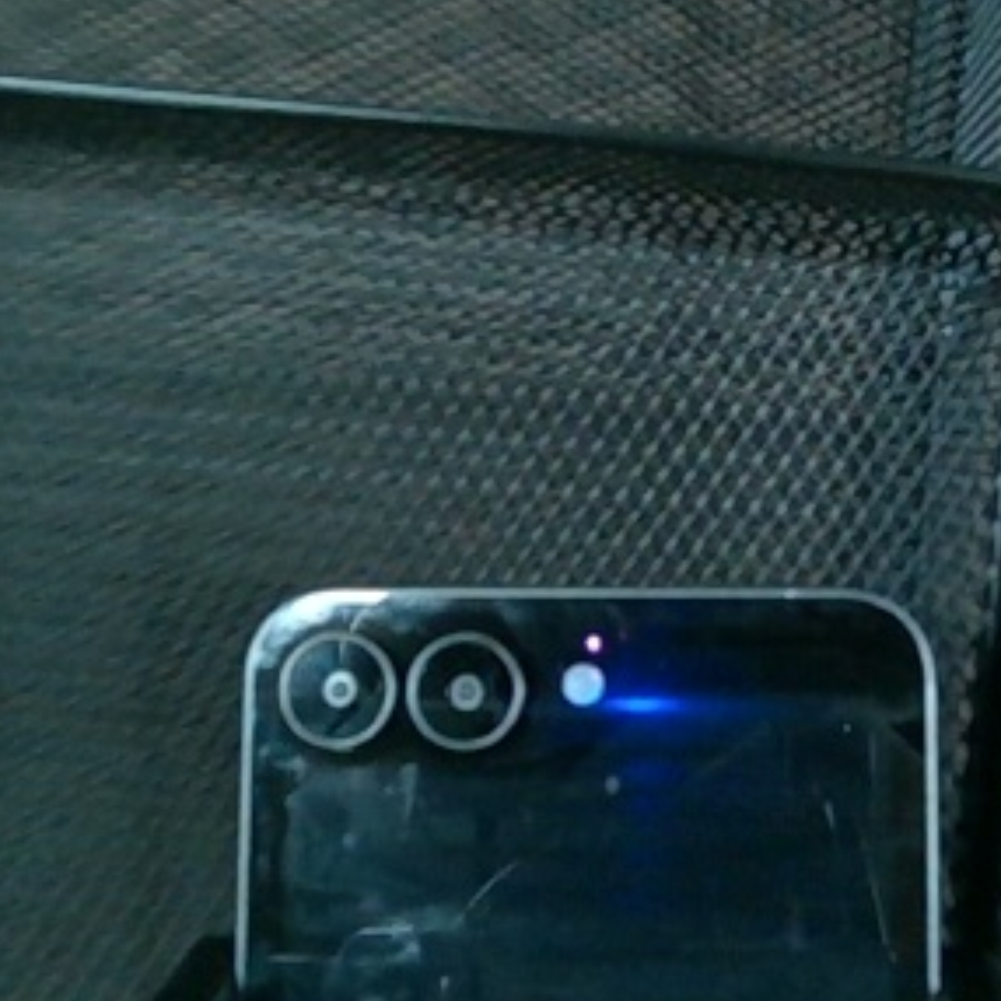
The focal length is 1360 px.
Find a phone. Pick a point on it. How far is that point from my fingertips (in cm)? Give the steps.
Where the fingertips would meet: pixel (605, 999), depth ≈ 16.4 cm
Phone: pixel (589, 964), depth ≈ 14.1 cm
Forward = object depth - fingertip depth = 14.1 - 16.4 = -2.3 cm
Right of the fingertips ≈ 0.0 cm
Down from the fingertips ≈ -1.2 cm
Distance = √(forward² + right² + down²) = √((-2.3)² + 0.0² + (-1.2)²) = 2.6 cm
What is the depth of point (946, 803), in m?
0.17
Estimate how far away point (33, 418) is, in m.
0.29
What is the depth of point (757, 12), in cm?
28.8
